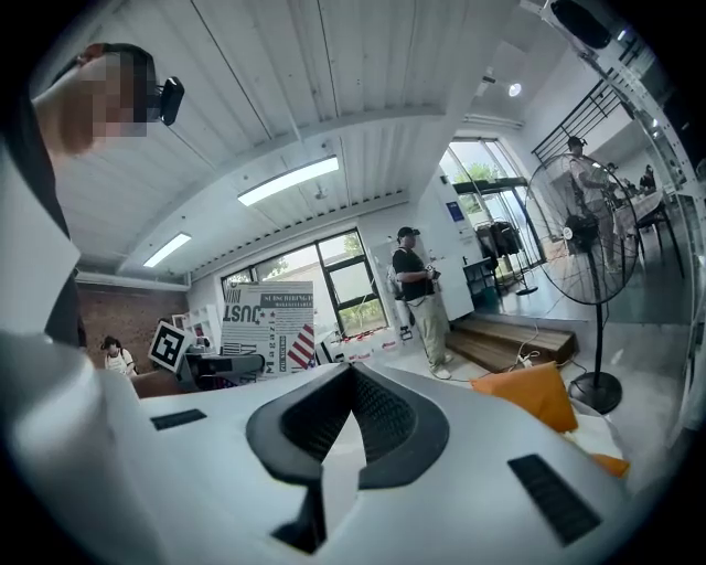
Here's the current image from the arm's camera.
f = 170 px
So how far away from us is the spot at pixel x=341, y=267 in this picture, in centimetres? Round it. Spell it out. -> three hundred fifty-three centimetres
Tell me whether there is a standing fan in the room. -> Yes, a black standing fan is on the right.
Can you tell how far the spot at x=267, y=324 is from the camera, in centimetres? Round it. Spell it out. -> twenty-eight centimetres
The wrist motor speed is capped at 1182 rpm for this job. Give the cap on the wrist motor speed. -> The wrist motor speed is capped at 1182 rpm.
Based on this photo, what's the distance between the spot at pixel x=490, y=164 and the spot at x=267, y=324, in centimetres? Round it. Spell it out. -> six hundred forty-six centimetres
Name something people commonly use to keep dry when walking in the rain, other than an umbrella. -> A raincoat
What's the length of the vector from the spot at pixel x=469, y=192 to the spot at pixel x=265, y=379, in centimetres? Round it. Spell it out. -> five hundred fifteen centimetres
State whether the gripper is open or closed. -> Closed, with the tips together
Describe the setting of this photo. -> It is a bright indoor room with a white ribbed ceiling, large windows and several people.
